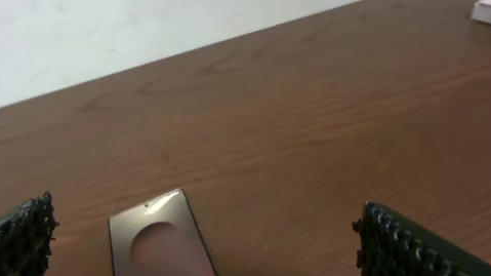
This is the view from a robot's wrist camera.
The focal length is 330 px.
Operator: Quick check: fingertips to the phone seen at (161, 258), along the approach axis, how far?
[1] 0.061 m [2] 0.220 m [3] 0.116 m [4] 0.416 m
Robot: 3
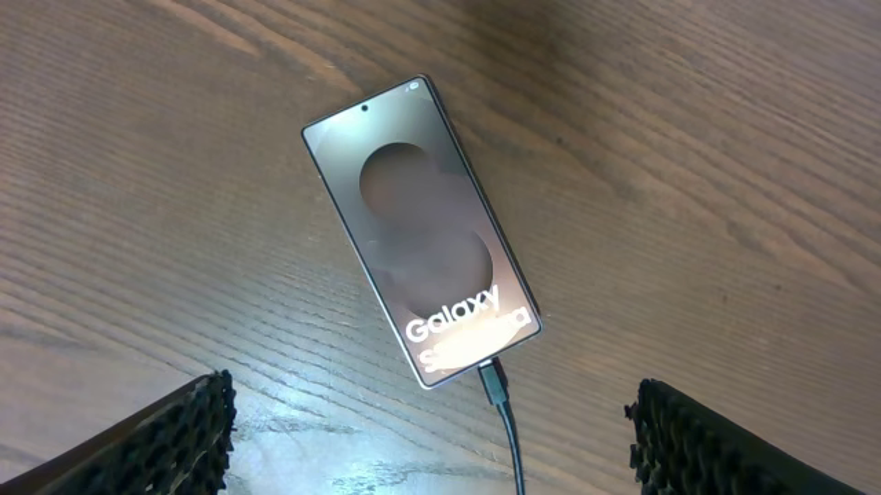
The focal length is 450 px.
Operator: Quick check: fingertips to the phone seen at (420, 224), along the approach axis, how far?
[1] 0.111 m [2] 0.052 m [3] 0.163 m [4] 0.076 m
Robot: 3
